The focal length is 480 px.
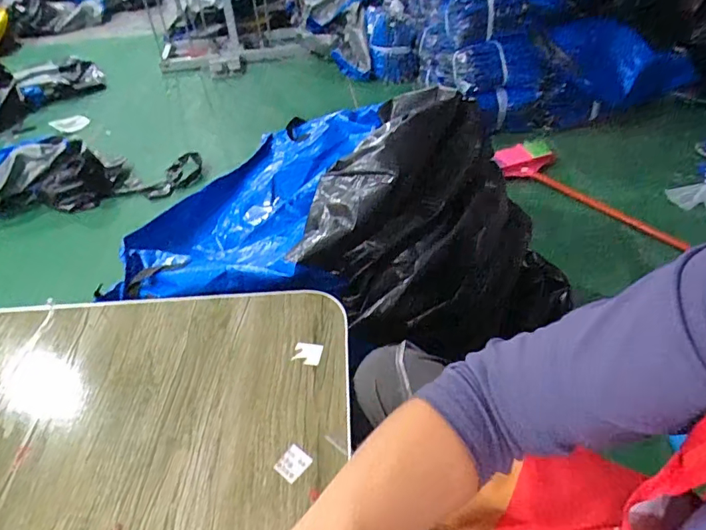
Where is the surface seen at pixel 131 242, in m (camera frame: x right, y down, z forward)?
(-0.429, -0.044, 0.930)

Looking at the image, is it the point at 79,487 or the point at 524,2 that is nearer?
the point at 79,487

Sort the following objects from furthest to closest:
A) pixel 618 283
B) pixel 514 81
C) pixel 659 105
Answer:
pixel 659 105 > pixel 514 81 > pixel 618 283

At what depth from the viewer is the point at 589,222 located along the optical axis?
1.654 metres

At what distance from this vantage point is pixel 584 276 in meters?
1.750

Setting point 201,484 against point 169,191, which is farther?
point 169,191

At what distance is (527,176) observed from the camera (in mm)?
1807

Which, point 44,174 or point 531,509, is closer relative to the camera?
point 531,509

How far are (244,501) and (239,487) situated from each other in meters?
0.013

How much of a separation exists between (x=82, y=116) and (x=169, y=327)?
192.4 cm

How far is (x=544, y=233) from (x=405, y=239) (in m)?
1.065

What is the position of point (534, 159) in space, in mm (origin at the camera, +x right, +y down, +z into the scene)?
(684, -397, 1824)

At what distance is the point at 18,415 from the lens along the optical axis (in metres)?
0.528

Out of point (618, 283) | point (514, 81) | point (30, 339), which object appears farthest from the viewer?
point (514, 81)

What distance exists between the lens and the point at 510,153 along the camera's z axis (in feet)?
5.910

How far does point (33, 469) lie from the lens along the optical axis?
48.1 cm

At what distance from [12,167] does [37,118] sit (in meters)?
0.793

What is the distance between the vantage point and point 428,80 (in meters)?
2.407

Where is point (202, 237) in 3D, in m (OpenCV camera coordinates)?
(-0.321, -0.059, 1.024)

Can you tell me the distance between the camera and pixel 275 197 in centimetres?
108.2

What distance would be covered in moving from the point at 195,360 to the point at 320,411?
168 mm

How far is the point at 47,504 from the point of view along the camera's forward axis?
1.487ft

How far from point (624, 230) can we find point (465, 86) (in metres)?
0.874
